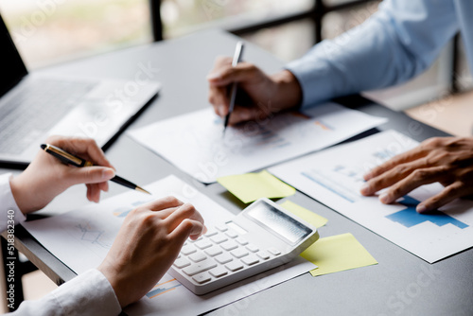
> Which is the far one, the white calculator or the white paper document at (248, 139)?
The white paper document.
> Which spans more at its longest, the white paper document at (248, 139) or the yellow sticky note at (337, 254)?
The white paper document.
